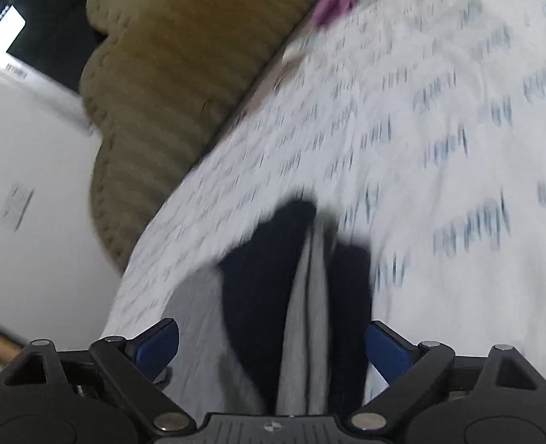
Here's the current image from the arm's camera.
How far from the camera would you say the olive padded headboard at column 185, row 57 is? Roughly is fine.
It's 1.06 m away.

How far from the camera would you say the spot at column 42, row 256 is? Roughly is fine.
It's 1.01 m away.

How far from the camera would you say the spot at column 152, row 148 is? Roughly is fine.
It's 1.08 m away.

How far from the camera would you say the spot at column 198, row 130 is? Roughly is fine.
It's 1.13 m away.

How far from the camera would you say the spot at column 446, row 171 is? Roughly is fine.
It's 0.17 m away.

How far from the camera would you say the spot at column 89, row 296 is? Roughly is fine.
It's 1.08 m away.

